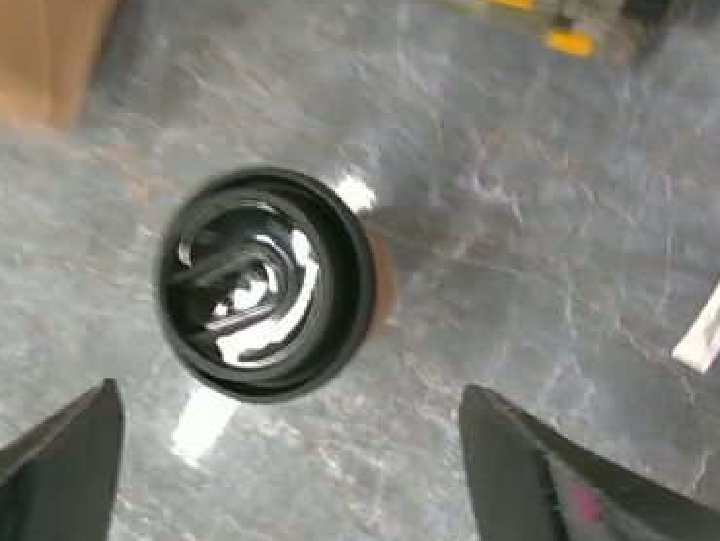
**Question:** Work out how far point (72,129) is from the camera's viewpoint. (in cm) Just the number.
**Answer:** 42.0

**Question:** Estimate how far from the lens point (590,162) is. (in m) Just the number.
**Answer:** 0.340

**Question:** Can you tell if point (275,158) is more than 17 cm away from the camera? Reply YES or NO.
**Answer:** YES

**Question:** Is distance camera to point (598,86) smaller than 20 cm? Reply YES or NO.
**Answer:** NO

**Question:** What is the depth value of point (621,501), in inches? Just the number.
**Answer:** 3.6

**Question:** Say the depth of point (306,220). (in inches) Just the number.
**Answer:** 10.5

